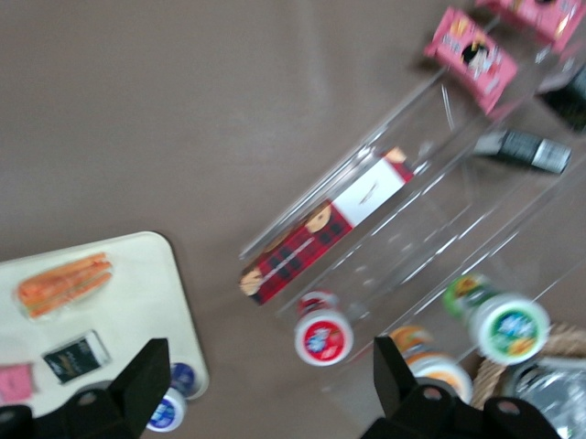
What is the distance between the camera and pixel x=11, y=217? 0.506 meters
Distance from pixel x=11, y=217 to pixel x=143, y=174? 0.205 meters
Looking at this photo, would you say pixel x=482, y=337 is nearer to the camera than pixel x=324, y=28? (yes/no) yes
For this image, determine the depth of pixel x=277, y=289. 0.407 meters
How far back from the lens is pixel x=491, y=101? 0.435 meters
What's the length of the vector from pixel x=324, y=28 to pixel x=572, y=265? 0.501 meters
Range to pixel x=143, y=174? 0.499 meters
Tell me how far into the scene pixel x=572, y=265 sits, measured from the camera. 0.523 meters
